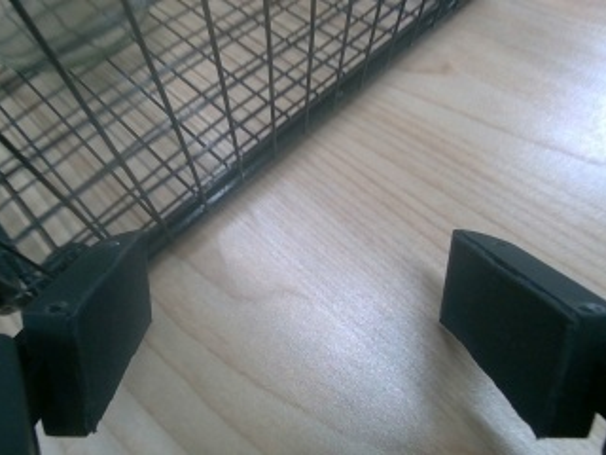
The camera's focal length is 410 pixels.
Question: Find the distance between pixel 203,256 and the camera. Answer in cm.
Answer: 11.6cm

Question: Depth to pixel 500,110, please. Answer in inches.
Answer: 5.5in

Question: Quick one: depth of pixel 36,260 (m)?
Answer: 0.113m

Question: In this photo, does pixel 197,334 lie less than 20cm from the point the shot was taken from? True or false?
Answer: True

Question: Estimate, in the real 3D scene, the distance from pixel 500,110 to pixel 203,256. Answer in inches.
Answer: 4.2in

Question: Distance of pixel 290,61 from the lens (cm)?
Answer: 15.1cm

